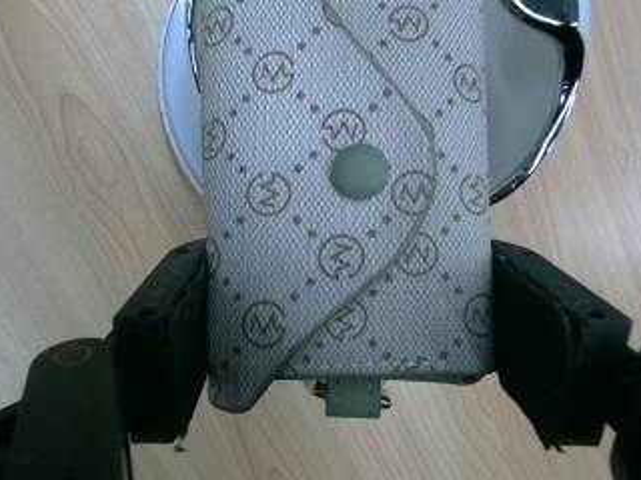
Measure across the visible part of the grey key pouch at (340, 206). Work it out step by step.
Real span ≈ 4.9 cm
Endpoints: (208, 210), (488, 202)
Apparent span = √((488 − 208)² + (210 − 202)²) = 280 px
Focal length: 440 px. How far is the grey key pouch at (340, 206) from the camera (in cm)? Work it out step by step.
Depth = focal length × real span / apparent span = 440 × 4.9 / 280 = 7.7 cm
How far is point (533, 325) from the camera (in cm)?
7.0
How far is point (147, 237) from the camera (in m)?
0.210
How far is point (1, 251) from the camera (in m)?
0.195
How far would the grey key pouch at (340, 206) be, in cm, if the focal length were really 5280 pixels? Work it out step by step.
Depth = focal length × real span / apparent span = 5280 × 4.9 / 280 = 92.4 cm
